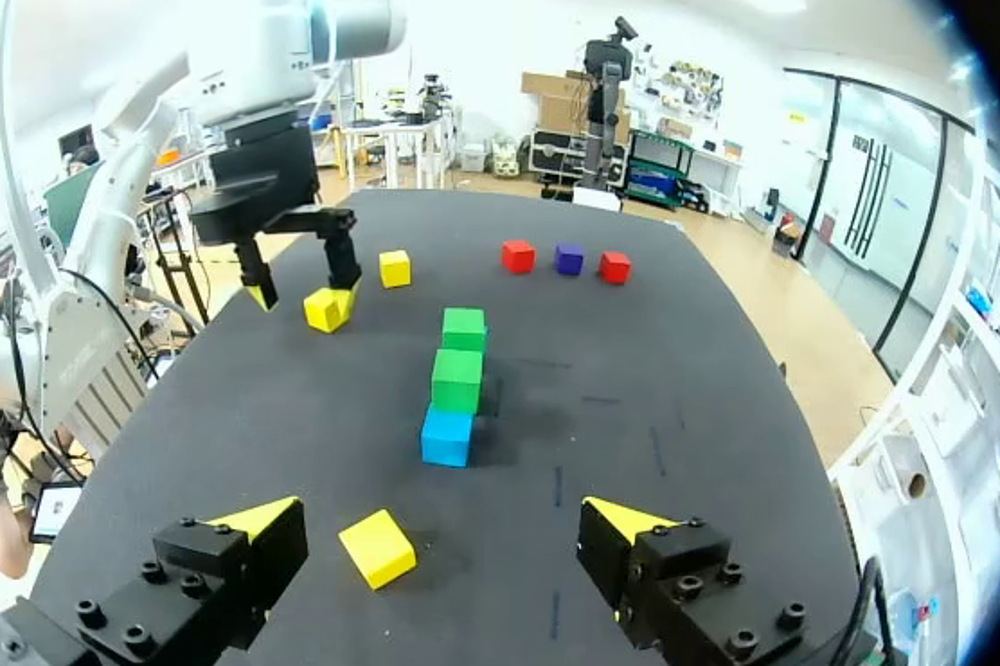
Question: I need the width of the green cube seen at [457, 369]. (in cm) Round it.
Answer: Something like 3 cm.

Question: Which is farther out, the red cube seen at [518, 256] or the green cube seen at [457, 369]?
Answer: The farther one is the red cube.

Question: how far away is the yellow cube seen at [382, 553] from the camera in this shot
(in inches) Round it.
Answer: About 7 in.

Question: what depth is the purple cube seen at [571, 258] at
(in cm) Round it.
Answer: Around 44 cm.

